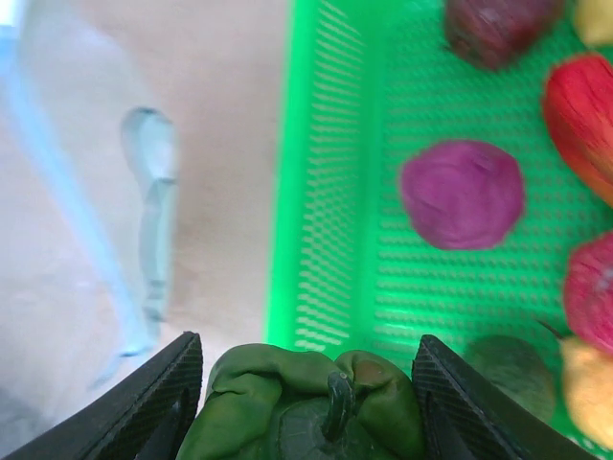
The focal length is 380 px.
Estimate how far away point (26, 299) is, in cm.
46.2
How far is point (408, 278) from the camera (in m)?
0.29
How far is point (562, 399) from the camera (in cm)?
23.8
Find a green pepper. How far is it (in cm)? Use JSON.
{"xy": [280, 404], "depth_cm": 8.9}
